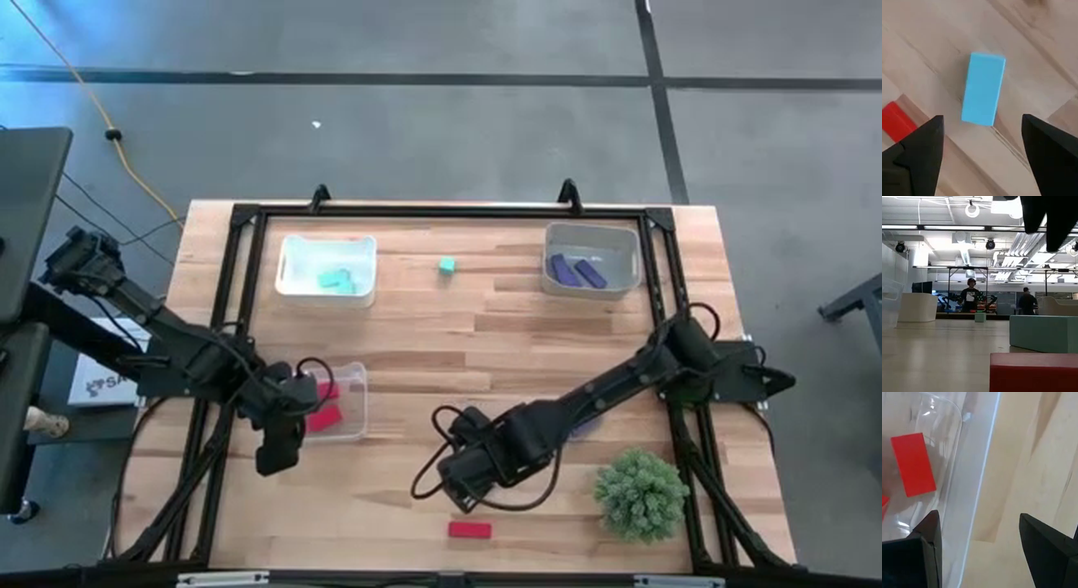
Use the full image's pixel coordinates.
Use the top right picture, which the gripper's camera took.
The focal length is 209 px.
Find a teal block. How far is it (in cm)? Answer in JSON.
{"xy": [982, 89], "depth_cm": 17.9}
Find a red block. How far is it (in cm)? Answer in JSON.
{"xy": [895, 120], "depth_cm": 21.4}
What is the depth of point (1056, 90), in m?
0.202
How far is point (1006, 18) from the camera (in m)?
0.192
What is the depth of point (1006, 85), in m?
0.206
